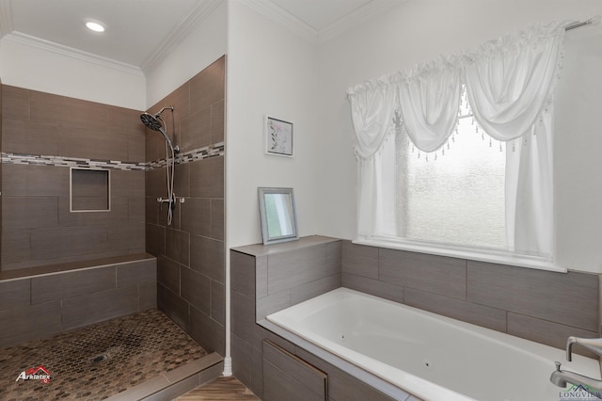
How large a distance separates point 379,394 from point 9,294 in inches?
117

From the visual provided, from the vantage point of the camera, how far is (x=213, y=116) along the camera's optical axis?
7.30 feet

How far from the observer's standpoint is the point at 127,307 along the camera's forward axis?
9.57ft

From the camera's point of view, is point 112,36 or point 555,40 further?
point 112,36

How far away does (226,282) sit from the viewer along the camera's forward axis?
6.84 feet

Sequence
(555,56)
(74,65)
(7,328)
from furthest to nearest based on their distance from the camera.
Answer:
(74,65) → (7,328) → (555,56)

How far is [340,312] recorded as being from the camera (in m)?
2.18

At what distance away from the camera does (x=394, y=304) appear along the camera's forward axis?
2113mm

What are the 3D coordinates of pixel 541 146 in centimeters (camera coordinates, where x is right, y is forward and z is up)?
(132, 155, 30)

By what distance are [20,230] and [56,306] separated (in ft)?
2.68

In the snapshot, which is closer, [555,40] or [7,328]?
[555,40]

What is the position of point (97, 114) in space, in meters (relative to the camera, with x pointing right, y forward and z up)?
(-2.23, 3.09, 0.94)

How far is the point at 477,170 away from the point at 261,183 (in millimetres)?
1536

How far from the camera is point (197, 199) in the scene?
241 cm

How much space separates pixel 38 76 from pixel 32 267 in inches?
73.0

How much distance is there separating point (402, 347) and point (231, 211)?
1.54 m

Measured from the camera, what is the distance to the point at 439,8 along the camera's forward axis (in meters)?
1.94

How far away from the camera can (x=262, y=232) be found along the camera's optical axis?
2.23 m

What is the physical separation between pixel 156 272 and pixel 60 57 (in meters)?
2.40

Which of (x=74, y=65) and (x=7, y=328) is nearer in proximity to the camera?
(x=7, y=328)

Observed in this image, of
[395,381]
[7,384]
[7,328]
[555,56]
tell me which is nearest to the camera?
[395,381]

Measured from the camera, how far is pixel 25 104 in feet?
8.82

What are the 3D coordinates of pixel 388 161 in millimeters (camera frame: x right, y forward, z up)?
(696, 2232, 309)
